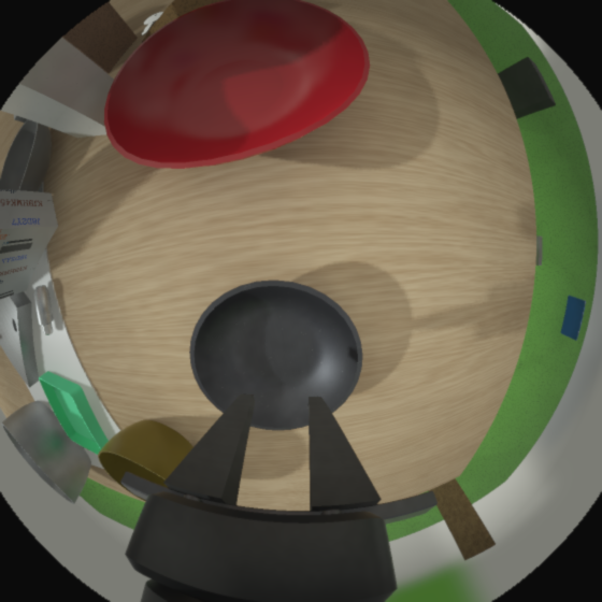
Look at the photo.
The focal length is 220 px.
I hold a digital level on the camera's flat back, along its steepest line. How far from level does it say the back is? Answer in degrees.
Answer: 15
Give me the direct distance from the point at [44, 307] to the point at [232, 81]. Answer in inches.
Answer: 10.3
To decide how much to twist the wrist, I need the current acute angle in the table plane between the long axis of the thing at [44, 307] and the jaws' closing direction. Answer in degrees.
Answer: 85
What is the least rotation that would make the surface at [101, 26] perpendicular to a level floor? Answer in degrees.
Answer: 0
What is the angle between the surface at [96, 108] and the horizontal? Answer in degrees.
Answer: 90
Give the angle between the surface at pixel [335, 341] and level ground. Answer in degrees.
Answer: 48
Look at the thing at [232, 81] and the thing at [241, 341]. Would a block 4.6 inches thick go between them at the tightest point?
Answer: No
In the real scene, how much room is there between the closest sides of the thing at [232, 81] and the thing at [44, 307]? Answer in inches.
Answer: 6.7
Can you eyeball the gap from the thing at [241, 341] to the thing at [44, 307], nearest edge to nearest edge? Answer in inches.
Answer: 7.5
